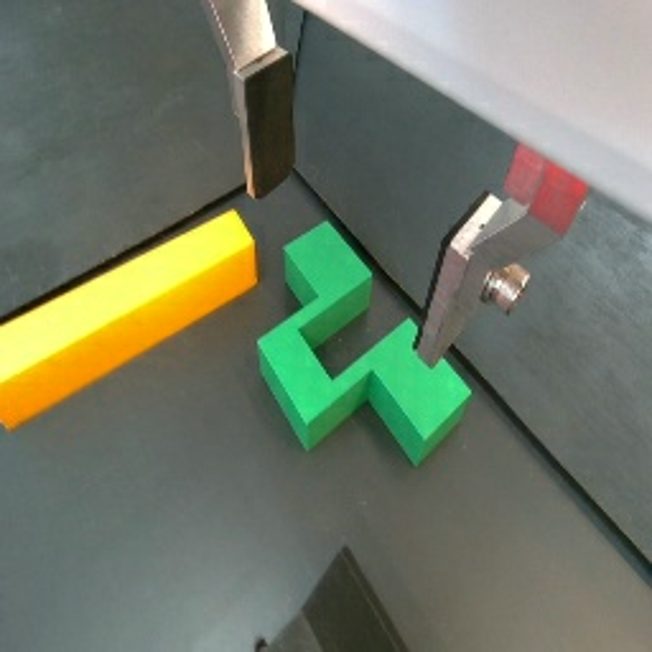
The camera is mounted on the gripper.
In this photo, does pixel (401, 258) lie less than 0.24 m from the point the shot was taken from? No
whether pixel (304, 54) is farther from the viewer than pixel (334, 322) Yes
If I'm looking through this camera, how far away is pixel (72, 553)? Approx. 0.238 m
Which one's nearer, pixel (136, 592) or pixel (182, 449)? Pixel (136, 592)
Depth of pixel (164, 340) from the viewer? Approx. 0.316 m
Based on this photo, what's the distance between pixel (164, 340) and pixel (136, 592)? Approx. 0.139 m
